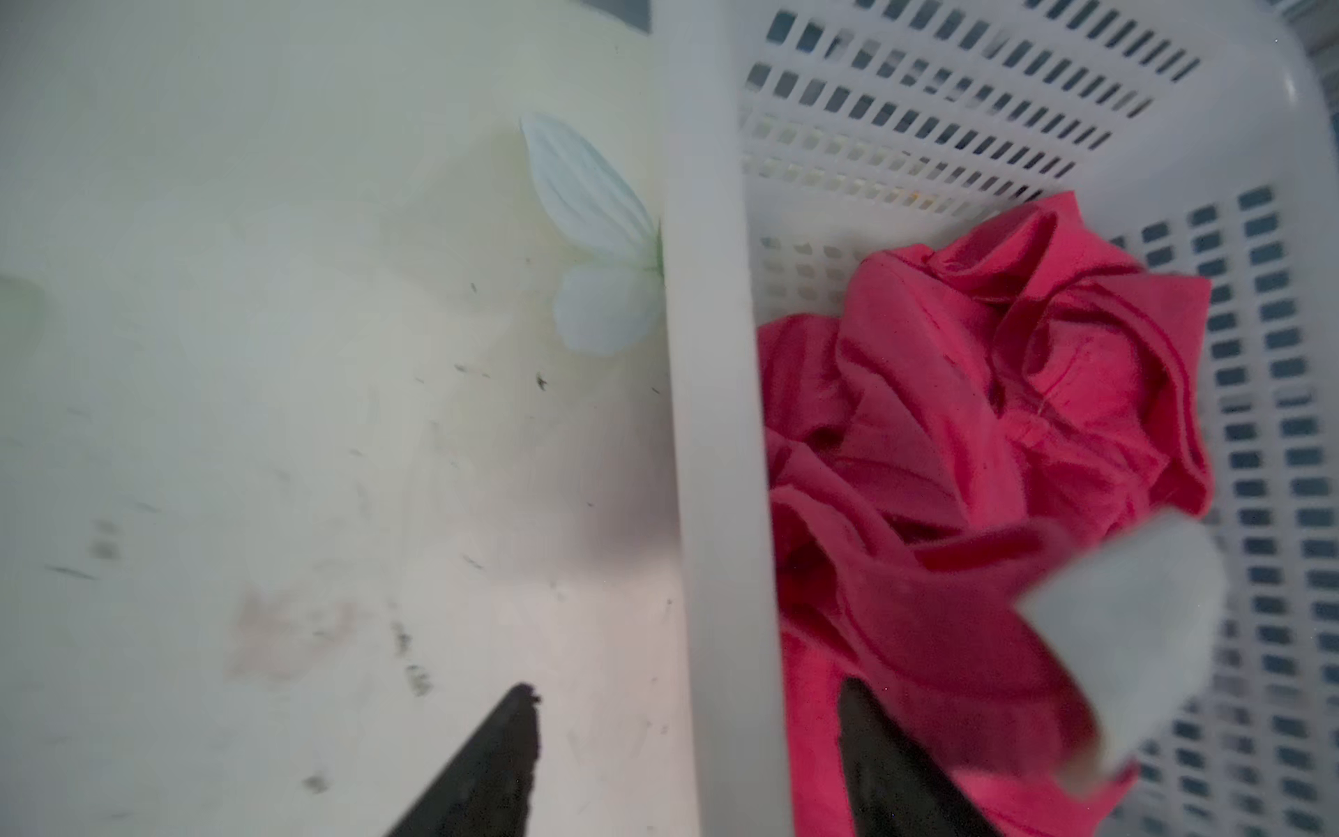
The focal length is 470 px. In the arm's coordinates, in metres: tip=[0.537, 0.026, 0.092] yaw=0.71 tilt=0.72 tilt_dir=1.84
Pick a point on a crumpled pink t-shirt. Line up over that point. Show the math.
Crumpled pink t-shirt: pixel (978, 434)
Where the gripper would land: (600, 630)
Offset right in the image: about 0.104 m
Offset up in the image: about 0.058 m
Image right, in the arm's axes = (cos(yaw), sin(yaw)) = (cos(0.71), sin(0.71)) = (0.758, 0.652)
Image up, in the arm's axes = (-sin(yaw), cos(yaw)) = (-0.652, 0.758)
Move = offset right * image right + offset up * image up = 0.104 * (0.758, 0.652) + 0.058 * (-0.652, 0.758) = (0.041, 0.112) m
Target = tip + move = (0.537, 0.026) + (0.041, 0.112) = (0.578, 0.138) m
Distance to move = sqrt(0.041^2 + 0.112^2) = 0.119 m
Already lined up (within 0.02 m)? 0.119 >= 0.02, so no
